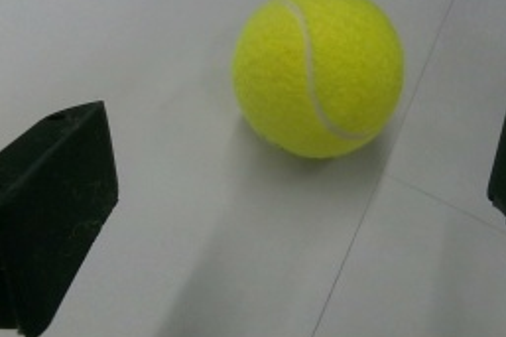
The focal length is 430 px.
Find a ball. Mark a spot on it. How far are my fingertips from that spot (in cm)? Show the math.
Where the fingertips would meet: at (294, 141), depth ≈ 10.8 cm
Ball: at (317, 71), depth ≈ 14.0 cm
Forward = object depth - fingertip depth = 14.0 - 10.8 = 3.2 cm
Right of the fingertips ≈ 0.9 cm
Down from the fingertips ≈ -2.4 cm
Straight-line distance = √(forward² + right² + down²) = √(3.2² + 0.9² + (-2.4)²) = 4.1 cm
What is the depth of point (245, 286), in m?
0.154
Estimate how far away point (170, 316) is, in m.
0.145
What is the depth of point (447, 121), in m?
0.211
